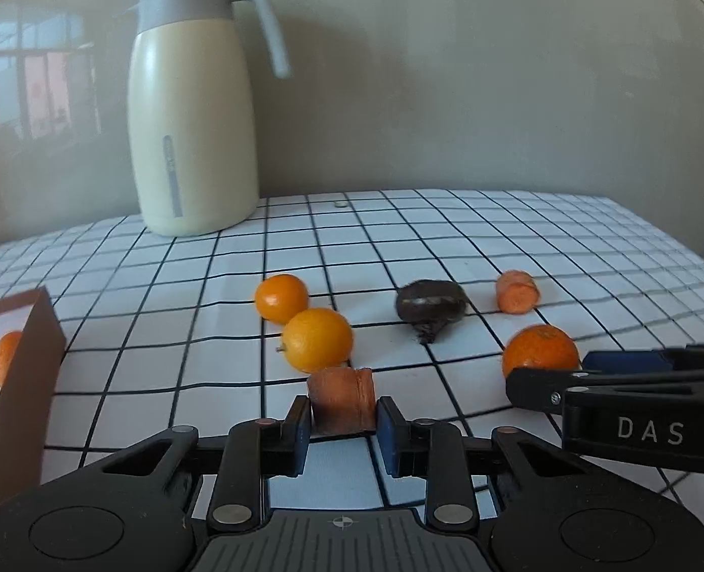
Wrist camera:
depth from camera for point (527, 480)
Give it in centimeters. 6.5 centimeters
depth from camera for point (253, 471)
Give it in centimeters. 7.2 centimeters
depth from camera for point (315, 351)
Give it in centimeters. 18.1 centimeters
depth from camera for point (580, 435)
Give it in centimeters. 9.7 centimeters
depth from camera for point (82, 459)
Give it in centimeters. 13.4 centimeters
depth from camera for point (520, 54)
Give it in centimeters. 42.5 centimeters
